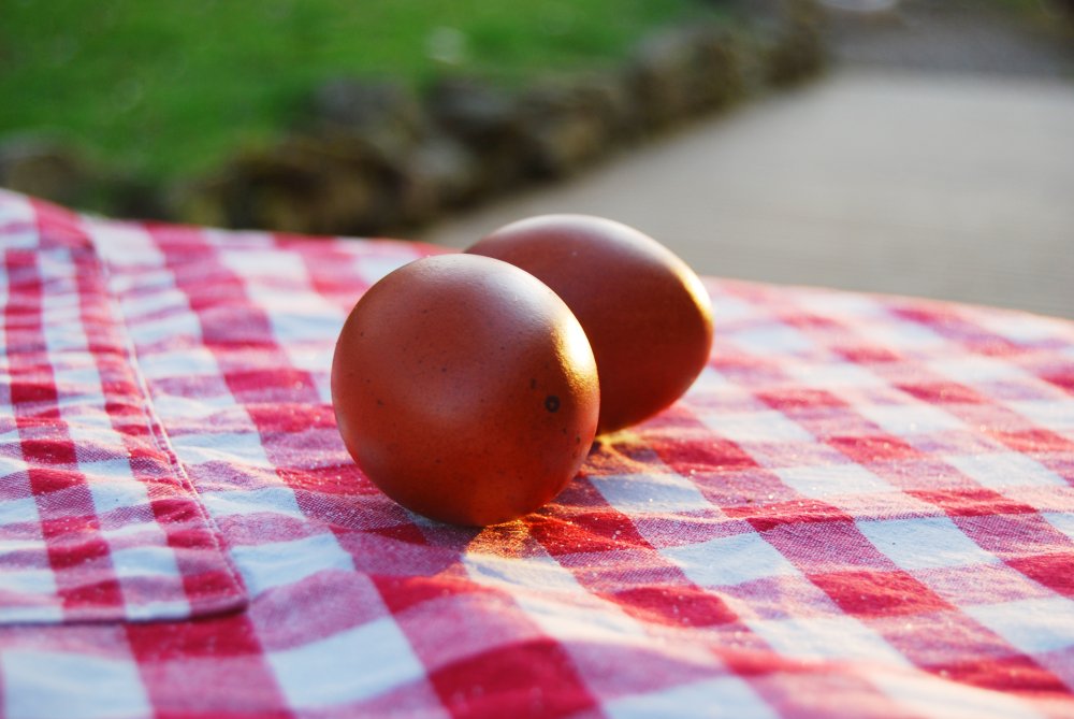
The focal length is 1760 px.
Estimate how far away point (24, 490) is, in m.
0.30
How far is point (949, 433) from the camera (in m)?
0.36
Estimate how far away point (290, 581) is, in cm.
27.6
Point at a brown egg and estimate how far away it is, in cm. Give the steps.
Pixel: (465, 390)
Edge pixels: (375, 285), (555, 493)
Size in pixels = √((555 − 375)² + (493 − 285)²) = 275 px
Physical size ≈ 4.5 cm
Distance from the camera = focal length × physical size / size in pixels = 1760 × 4.5 / 275 = 28.8 cm
